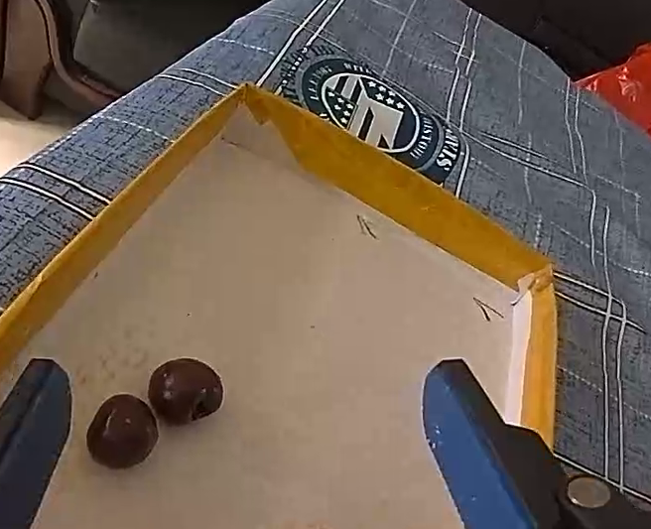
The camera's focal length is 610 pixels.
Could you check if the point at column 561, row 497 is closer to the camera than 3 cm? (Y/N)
N

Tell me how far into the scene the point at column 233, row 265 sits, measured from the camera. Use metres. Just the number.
0.307

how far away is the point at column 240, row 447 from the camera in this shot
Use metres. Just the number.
0.246

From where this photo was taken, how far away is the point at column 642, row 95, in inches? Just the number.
43.9

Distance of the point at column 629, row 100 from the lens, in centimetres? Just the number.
113.0

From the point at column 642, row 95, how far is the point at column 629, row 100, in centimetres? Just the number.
3.1

